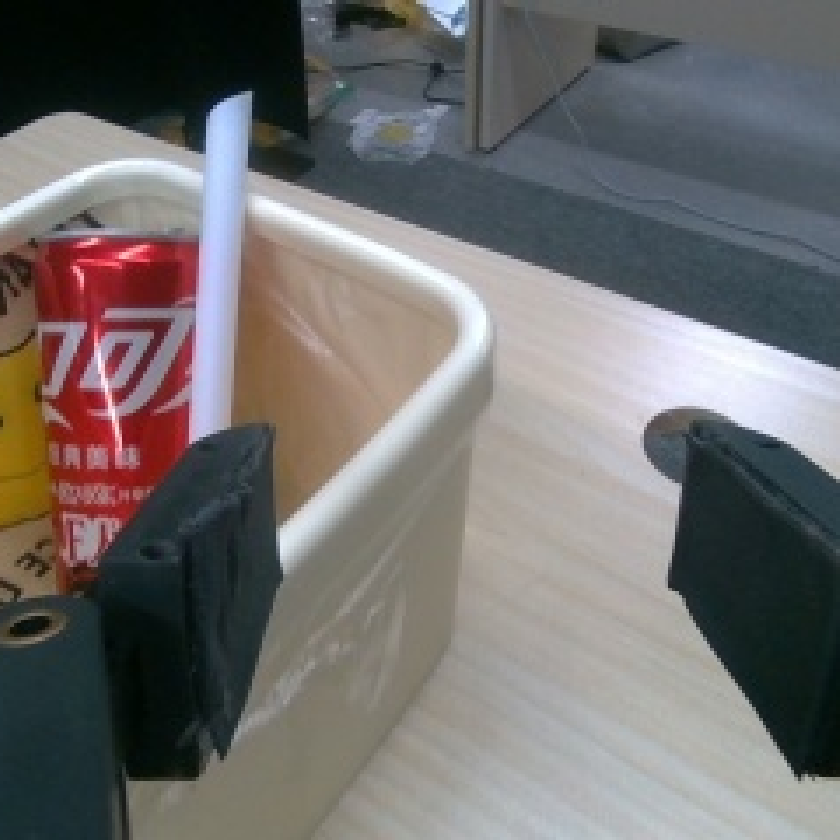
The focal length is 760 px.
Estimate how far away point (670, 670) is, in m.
0.275
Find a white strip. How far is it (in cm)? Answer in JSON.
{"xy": [222, 246], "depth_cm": 21.6}
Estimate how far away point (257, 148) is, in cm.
173.3
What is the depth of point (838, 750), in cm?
7.2
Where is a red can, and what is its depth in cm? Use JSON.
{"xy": [113, 397], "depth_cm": 21.6}
